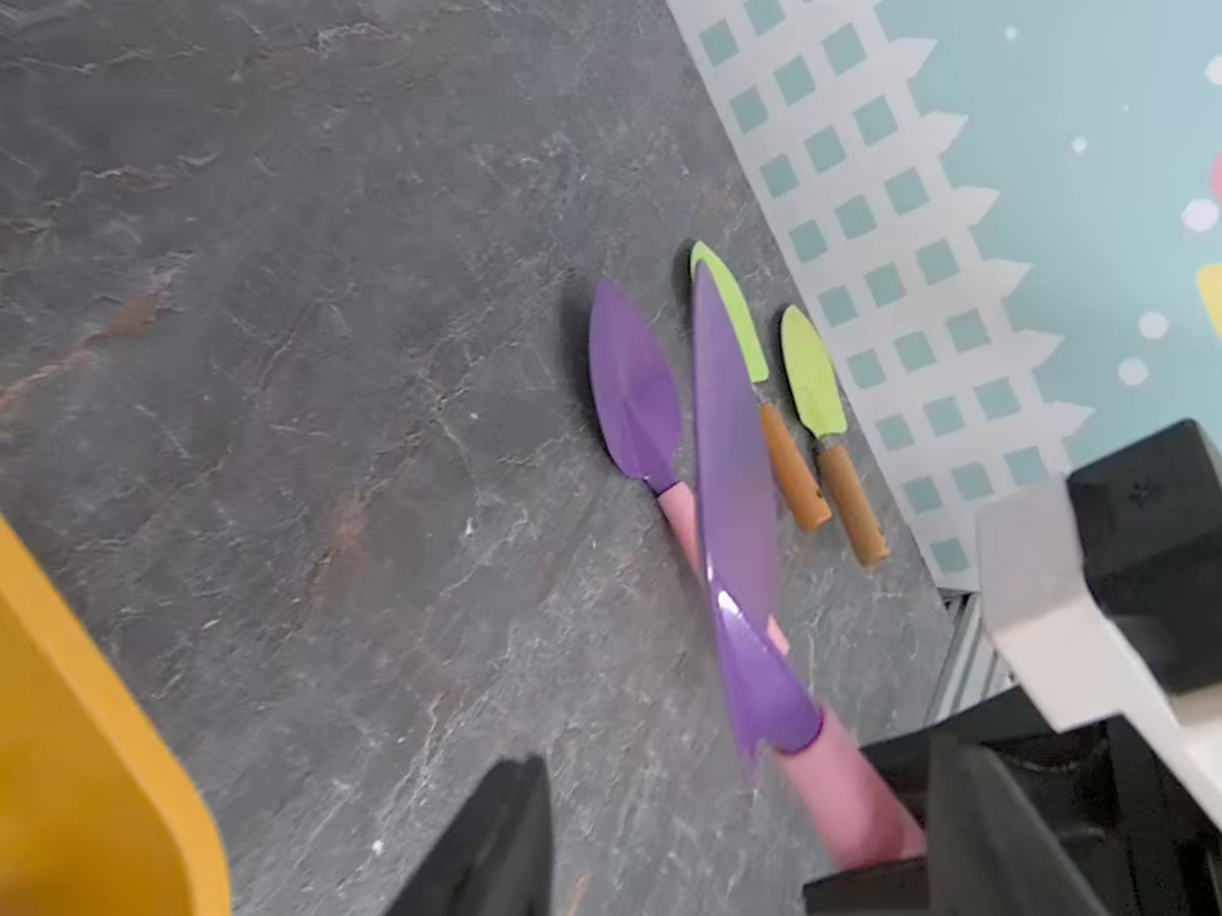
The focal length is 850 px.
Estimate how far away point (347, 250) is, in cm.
36.1
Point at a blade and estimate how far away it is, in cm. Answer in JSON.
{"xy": [635, 395], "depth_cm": 47.1}
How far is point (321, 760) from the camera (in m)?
0.29
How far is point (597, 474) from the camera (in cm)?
43.7
